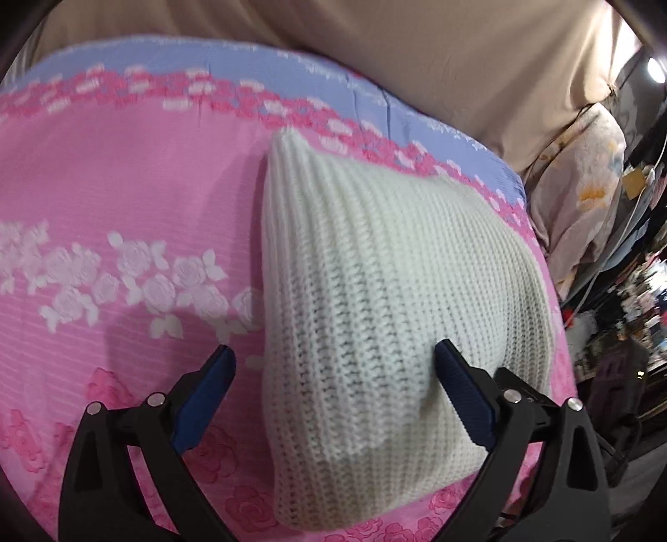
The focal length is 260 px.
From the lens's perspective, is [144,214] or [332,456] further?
[144,214]

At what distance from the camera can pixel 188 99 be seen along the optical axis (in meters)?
0.209

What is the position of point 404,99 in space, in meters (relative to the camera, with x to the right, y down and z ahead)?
(0.164, -0.403, 0.484)

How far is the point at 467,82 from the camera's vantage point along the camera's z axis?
410 millimetres

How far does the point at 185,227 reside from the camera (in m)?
0.149

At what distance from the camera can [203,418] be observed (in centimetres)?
7.3

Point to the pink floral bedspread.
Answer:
(125, 200)

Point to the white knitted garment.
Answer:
[375,292]

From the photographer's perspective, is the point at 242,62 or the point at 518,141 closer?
the point at 242,62

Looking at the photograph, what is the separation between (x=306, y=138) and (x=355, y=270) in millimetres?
203

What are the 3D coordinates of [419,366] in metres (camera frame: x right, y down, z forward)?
(0.040, 0.043, 0.110)

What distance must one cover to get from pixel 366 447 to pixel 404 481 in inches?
1.24

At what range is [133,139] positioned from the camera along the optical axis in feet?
0.508

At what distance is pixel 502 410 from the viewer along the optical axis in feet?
0.204

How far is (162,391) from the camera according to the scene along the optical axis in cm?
9.9

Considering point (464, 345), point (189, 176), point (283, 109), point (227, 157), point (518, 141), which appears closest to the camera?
point (464, 345)

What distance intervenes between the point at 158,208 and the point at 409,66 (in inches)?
21.56

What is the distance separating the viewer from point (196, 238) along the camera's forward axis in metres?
0.149

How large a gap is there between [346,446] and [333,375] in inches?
1.32
